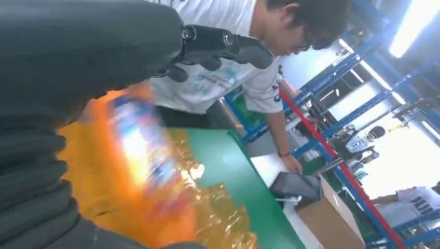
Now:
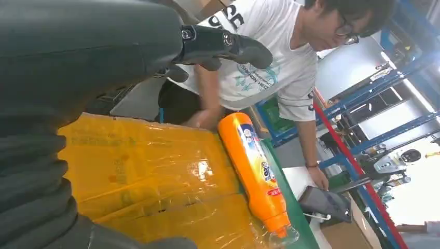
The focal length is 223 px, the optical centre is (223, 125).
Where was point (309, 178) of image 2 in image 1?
[281, 165]
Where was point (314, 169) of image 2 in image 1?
[287, 156]
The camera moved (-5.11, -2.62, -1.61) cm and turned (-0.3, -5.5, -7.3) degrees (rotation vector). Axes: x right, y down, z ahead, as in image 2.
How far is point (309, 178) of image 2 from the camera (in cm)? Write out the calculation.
Same point in image 1: (281, 165)
Lens distortion: small
With the camera's turn undone = (281, 165) rotated by (0.3, 5.5, 7.3) degrees = (299, 174)
Shift in x = 299 - 309 = -10 px
Pixels from centre = 299 - 223 = 76 px
Depth = (focal length × move right - pixels from centre × move ahead) / shift = (223 × (-5.11) - 76 × (-1.61)) / (-10) = (-1139.53 - (-122.36)) / (-10) = -1017.17 / (-10) = 101.7 cm
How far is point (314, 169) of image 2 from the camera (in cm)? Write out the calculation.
Same point in image 1: (287, 156)
Lens distortion: small
With the camera's turn undone = (287, 156) rotated by (0.3, 5.5, 7.3) degrees = (306, 165)
Shift in x = 306 - 314 = -8 px, too small to triangulate
Depth ≈ 103.0 cm
